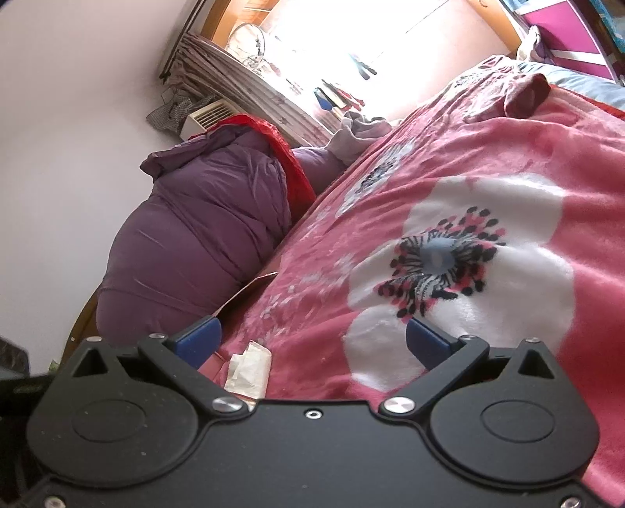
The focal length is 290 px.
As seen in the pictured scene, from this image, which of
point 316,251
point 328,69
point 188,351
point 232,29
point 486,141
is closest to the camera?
point 188,351

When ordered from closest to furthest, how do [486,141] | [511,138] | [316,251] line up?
[511,138]
[486,141]
[316,251]

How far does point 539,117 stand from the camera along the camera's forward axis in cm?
20.2

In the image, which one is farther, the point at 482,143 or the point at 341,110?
the point at 341,110

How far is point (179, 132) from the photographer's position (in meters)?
2.275

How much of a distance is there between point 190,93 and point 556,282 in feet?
10.096

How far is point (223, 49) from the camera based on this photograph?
2.087 m

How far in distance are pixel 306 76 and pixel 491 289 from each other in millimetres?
3293

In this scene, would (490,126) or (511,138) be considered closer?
(511,138)

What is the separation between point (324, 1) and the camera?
2411 millimetres

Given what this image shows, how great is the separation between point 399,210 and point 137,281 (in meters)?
0.663

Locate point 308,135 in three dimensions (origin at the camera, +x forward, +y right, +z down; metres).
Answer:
(2.343, -0.052, -0.995)

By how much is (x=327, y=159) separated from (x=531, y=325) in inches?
40.88

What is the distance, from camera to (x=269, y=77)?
2.371 m

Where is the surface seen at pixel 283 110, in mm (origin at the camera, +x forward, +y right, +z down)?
(2297, -268, -1224)

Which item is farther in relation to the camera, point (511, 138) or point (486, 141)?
point (486, 141)

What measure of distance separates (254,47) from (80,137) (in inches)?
73.34

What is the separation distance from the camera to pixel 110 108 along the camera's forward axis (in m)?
1.960

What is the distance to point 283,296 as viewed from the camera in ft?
1.467

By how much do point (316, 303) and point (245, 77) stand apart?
2.539 meters

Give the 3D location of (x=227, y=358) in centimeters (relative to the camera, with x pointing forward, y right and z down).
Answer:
(43.7, -14.0, 17.1)

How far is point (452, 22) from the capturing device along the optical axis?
2.112 meters

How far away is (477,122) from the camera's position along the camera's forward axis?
326 millimetres
